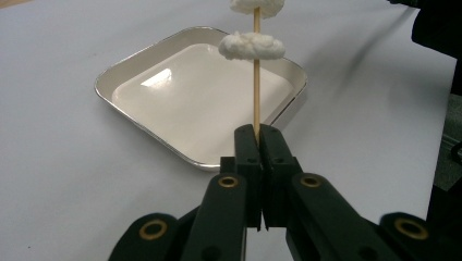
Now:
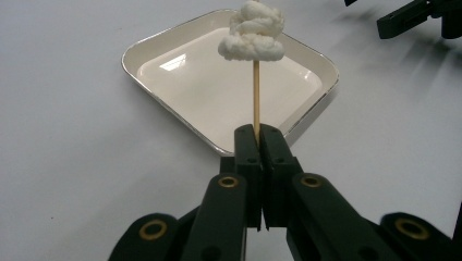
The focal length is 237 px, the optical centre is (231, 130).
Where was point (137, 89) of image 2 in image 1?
[113, 112]
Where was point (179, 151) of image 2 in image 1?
[156, 168]
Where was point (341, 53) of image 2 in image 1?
[311, 57]
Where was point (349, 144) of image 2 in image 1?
[322, 143]
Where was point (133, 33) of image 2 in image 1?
[107, 57]
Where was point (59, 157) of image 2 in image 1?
[36, 186]
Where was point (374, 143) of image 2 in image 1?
[346, 140]
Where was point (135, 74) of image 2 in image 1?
[110, 98]
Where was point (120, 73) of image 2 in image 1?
[94, 99]
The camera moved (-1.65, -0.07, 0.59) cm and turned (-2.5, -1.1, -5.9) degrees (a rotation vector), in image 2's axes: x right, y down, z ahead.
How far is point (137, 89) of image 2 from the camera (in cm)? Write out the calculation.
Same point in image 1: (113, 112)
Lens distortion: small
With the camera's turn undone = (113, 112) rotated by (2.5, 1.1, 5.9) degrees = (121, 90)
Shift in x = 121 - 137 = -16 px
Pixels from centre = 121 - 231 = -110 px
Depth = (focal length × move right - pixels from centre × move ahead) / shift = (237 × (-1.65) - (-110) × 0.59) / (-16) = (-391.05 - (-64.9)) / (-16) = -326.15 / (-16) = 20.4 cm
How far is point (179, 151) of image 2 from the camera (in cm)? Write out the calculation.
Same point in image 1: (156, 168)
Lens distortion: small
With the camera's turn undone = (156, 168) rotated by (2.5, 1.1, 5.9) degrees = (158, 150)
Shift in x = 158 - 179 = -21 px
Pixels from centre = 158 - 231 = -73 px
Depth = (focal length × move right - pixels from centre × move ahead) / shift = (237 × (-1.65) - (-73) × 0.59) / (-21) = (-391.05 - (-43.07)) / (-21) = -347.98 / (-21) = 16.6 cm
